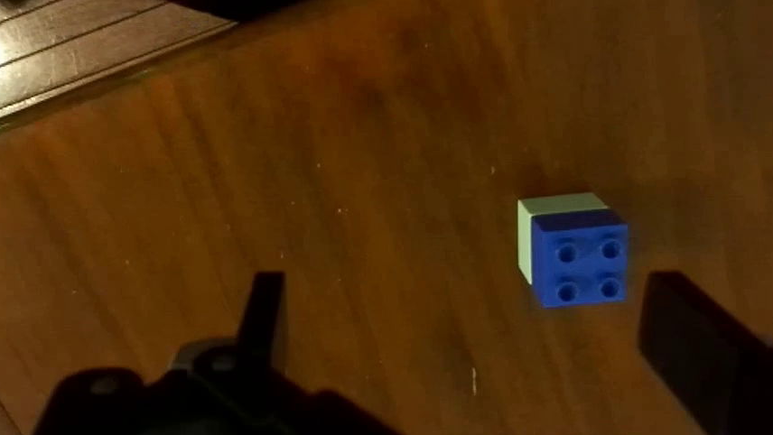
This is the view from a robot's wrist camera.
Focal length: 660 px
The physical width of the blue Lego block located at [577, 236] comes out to 3 cm.
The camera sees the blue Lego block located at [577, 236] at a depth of 25 cm.
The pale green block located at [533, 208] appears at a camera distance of 28 cm.
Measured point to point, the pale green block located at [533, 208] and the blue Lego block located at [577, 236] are 3 cm apart.
